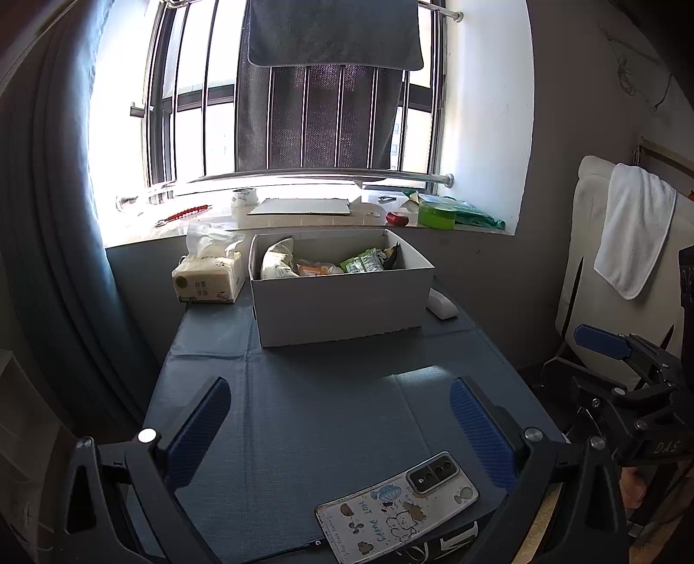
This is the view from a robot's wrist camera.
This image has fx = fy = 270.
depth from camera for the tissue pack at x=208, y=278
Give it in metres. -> 0.46 m
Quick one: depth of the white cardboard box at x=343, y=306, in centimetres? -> 39 cm
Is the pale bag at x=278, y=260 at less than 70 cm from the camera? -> yes
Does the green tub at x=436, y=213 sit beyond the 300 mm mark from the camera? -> yes
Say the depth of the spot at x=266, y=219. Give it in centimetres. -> 61 cm
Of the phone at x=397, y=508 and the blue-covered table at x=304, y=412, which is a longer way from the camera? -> the blue-covered table
